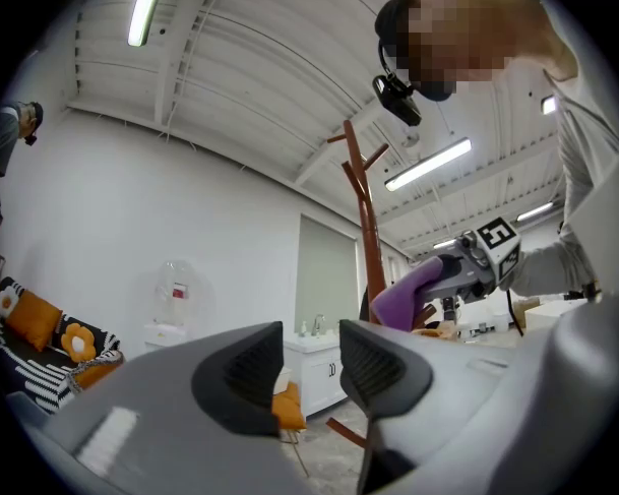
Q: Range to the pole at (367, 245)? Round it.
A: 1 foot
Q: Camera-to-point (424, 188) range? Round it.
A: 7 feet
Q: Ranking the cloth at (405, 296) and point (305, 205) by distance from the camera, which comes out farther?
A: Point (305, 205)
